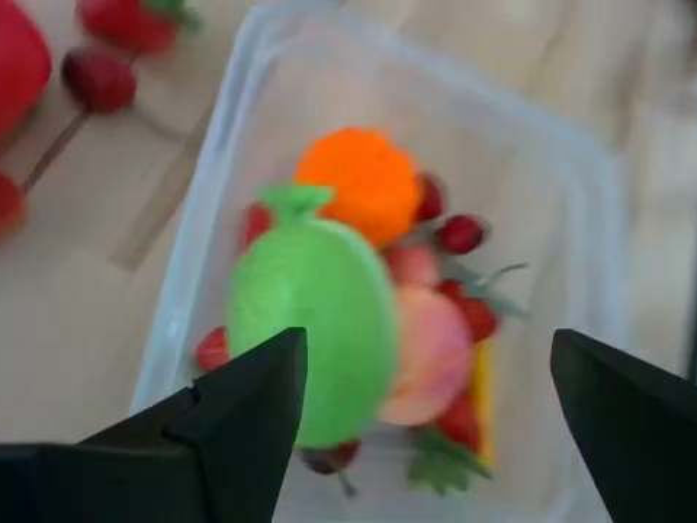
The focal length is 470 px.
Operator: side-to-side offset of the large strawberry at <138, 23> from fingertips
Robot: 10.3 cm to the left
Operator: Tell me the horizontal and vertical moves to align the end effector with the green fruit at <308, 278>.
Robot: 3.5 cm to the left, 0.3 cm up
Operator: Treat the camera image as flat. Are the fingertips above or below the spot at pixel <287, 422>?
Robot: above
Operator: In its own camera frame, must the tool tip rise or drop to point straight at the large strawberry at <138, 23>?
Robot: up
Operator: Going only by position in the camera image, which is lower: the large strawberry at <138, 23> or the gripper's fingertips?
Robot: the gripper's fingertips
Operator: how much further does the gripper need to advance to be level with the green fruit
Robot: 3.7 cm
